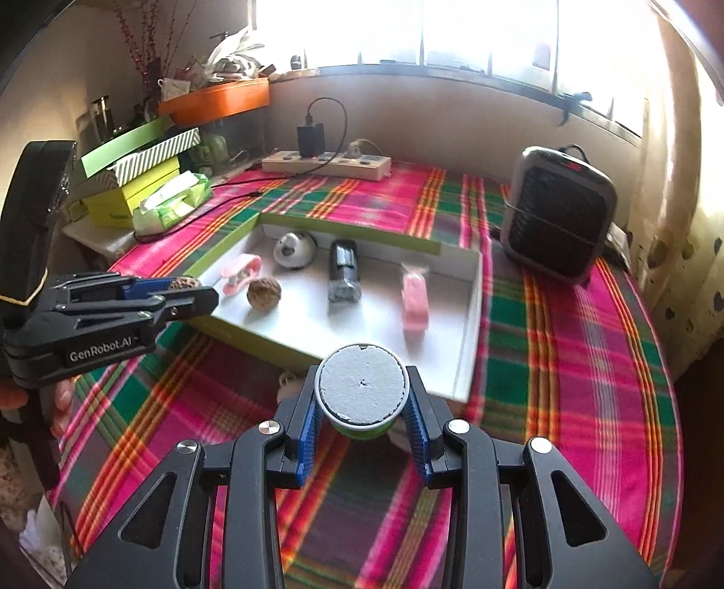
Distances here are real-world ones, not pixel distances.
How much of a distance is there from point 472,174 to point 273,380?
0.54 m

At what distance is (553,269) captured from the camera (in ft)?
0.80

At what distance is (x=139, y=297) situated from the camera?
5.77 inches

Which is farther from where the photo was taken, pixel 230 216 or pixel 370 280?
pixel 230 216

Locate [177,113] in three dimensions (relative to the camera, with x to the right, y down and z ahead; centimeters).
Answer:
(-42.4, -44.1, 42.4)

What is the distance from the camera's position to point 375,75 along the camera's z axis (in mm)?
442

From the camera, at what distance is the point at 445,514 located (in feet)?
0.40

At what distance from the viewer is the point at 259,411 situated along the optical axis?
0.17 meters

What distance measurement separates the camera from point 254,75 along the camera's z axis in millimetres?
436

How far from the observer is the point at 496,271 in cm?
26.9

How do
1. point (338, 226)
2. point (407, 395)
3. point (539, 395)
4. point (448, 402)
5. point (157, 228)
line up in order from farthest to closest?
1. point (157, 228)
2. point (338, 226)
3. point (539, 395)
4. point (448, 402)
5. point (407, 395)

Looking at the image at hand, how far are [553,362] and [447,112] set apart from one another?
0.51 m

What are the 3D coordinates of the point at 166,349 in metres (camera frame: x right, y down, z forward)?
(-0.172, 0.041, 0.202)

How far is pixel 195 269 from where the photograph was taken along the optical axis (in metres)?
0.23

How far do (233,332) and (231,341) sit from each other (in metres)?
0.02

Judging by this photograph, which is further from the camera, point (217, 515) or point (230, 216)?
point (230, 216)

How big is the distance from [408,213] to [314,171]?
0.743 feet

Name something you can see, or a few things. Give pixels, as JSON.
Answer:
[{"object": "walnut", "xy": [184, 283]}]
